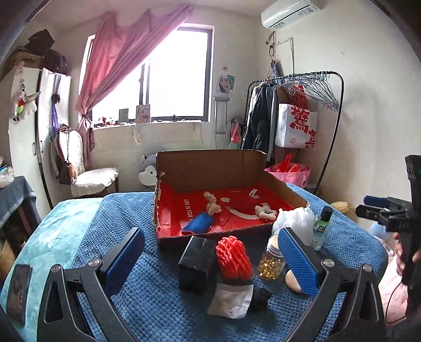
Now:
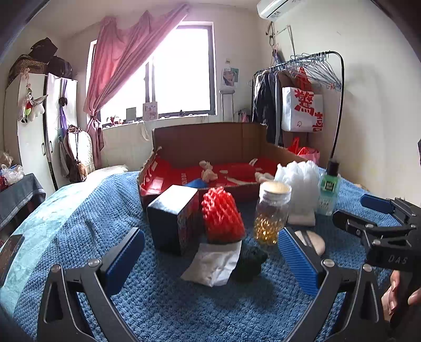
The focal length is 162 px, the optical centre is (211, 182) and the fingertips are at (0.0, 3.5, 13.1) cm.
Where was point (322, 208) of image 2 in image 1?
[313, 244]
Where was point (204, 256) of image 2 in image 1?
[222, 295]
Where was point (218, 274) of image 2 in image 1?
[237, 310]
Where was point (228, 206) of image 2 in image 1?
[241, 255]
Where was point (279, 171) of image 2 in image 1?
[281, 216]
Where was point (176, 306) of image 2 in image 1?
[209, 335]
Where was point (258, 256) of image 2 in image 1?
[266, 296]
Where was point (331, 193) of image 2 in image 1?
[321, 234]
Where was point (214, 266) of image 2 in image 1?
[233, 303]
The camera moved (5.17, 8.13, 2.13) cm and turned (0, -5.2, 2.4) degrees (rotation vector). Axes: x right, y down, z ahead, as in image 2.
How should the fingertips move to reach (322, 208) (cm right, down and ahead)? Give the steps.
Same point in image 1: (313, 244)
Lens distortion: too large to triangulate
Depth by eye ≈ 24.8 cm
Right of the camera ≈ 20.9 cm
Down from the camera ≈ 4.9 cm
From the fingertips = (right, down, depth) - fingertips = (20.9, 4.9, 24.8) - (0.0, 3.5, 13.1) = (20.9, 1.4, 11.7) cm
Between the fingers? no
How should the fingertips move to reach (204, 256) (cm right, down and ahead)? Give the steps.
Same point in image 1: (222, 295)
Lens distortion: too large to triangulate
Depth by eye ≈ 17.6 cm
Right of the camera ≈ -0.8 cm
Down from the camera ≈ 8.7 cm
From the fingertips = (right, down, depth) - fingertips = (-0.8, 8.7, 17.6) - (0.0, 3.5, 13.1) = (-0.8, 5.2, 4.5) cm
Between the fingers? no
